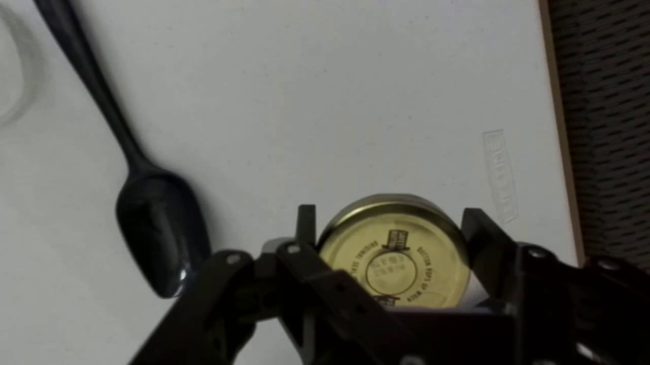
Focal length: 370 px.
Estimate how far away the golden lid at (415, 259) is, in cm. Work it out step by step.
True size ≈ 5.9 cm
Edges: (344, 209), (463, 293)
Size in pixels = √((463 - 344)² + (293 - 209)²) = 146 px
Depth = focal length · true size / size in pixels = 370 · 5.9 / 146 = 15.0 cm
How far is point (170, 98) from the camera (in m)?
0.247
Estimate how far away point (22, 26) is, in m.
0.227
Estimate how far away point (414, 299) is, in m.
0.153
